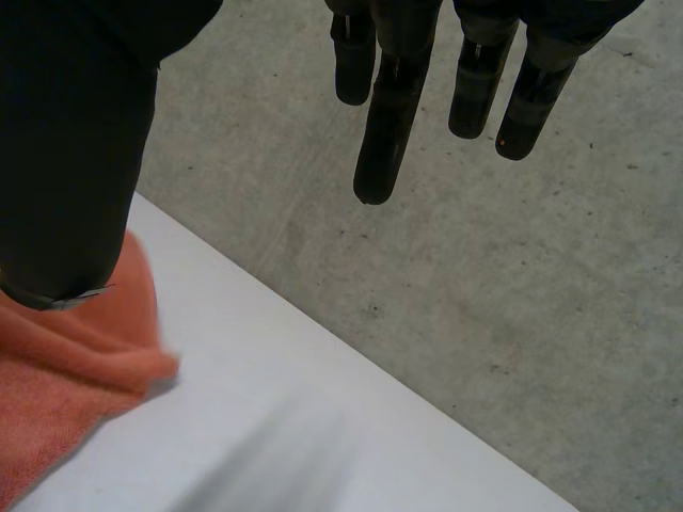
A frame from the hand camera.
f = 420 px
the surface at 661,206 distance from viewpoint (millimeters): 551
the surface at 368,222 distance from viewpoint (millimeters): 677
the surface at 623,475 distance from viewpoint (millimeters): 591
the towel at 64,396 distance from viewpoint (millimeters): 318
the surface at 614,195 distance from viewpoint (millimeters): 566
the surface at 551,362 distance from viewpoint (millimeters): 610
